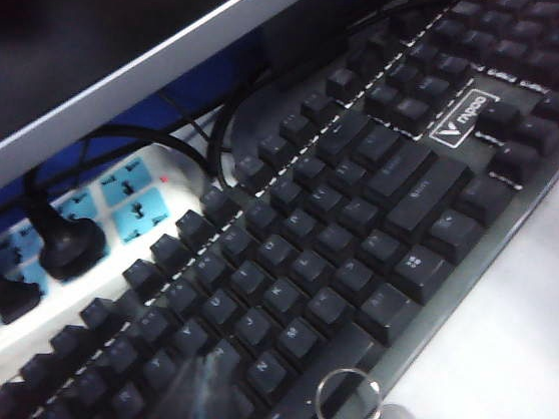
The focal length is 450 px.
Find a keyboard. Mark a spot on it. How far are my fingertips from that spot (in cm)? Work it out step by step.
Where the fingertips would meet: pixel (203, 362), depth ≈ 9.5 cm
Keyboard: pixel (385, 193), depth ≈ 22.5 cm
Ahead = object depth − fingertip depth = 22.5 − 9.5 = 13.0 cm
Right of the fingertips ≈ 7.7 cm
Down from the fingertips ≈ -3.1 cm
Straight-line distance = √(ahead² + right² + down²) = √(13.0² + 7.7² + (-3.1)²) = 15.4 cm
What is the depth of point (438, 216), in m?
0.214
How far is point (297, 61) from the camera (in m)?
0.332
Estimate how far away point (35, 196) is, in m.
0.252
